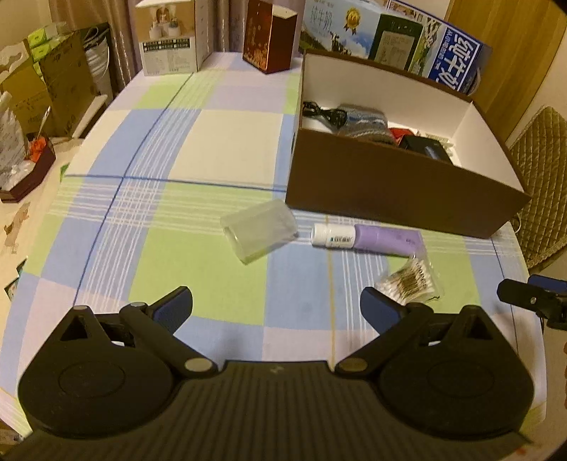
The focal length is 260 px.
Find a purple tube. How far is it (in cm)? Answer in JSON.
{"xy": [388, 240], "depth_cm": 29.1}
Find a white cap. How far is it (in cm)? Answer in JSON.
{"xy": [331, 235], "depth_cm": 28.6}
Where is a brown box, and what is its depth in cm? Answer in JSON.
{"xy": [270, 24], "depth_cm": 41.0}
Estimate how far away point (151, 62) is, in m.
0.460
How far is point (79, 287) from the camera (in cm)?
23.9
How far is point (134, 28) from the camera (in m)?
0.996
